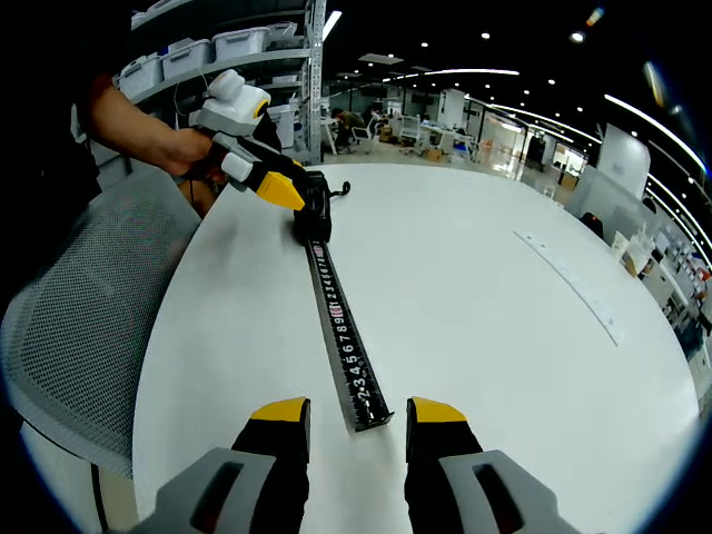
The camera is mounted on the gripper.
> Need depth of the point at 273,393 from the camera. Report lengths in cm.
Its depth is about 15 cm.
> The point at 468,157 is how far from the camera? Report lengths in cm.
About 411 cm.
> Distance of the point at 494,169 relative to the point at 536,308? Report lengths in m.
Somewhere around 5.07 m.
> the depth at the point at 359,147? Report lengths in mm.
About 4010 mm.
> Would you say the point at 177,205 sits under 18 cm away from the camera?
no
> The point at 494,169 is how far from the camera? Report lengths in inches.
It's about 153 in away.
